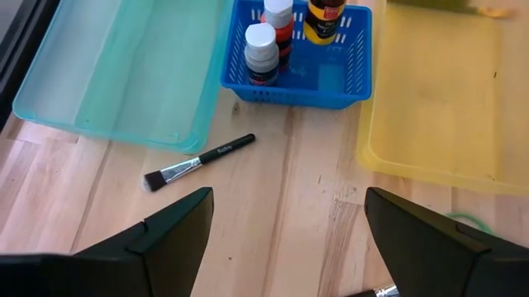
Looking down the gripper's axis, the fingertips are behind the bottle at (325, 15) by 17.8 cm.
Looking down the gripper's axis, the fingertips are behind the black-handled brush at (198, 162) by 18.3 cm.
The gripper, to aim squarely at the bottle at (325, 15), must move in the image up.
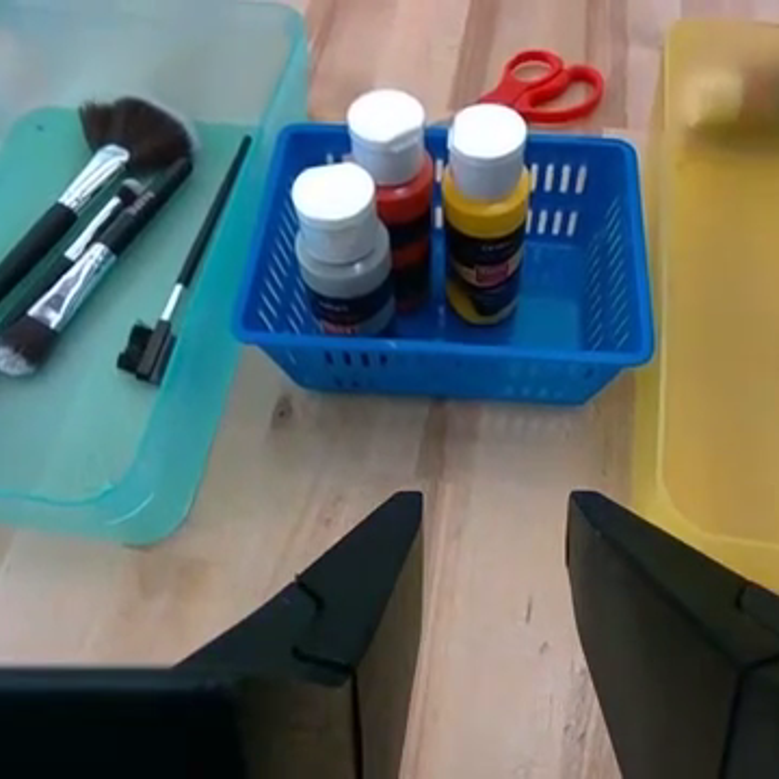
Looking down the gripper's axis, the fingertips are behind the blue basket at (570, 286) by 23.3 cm.
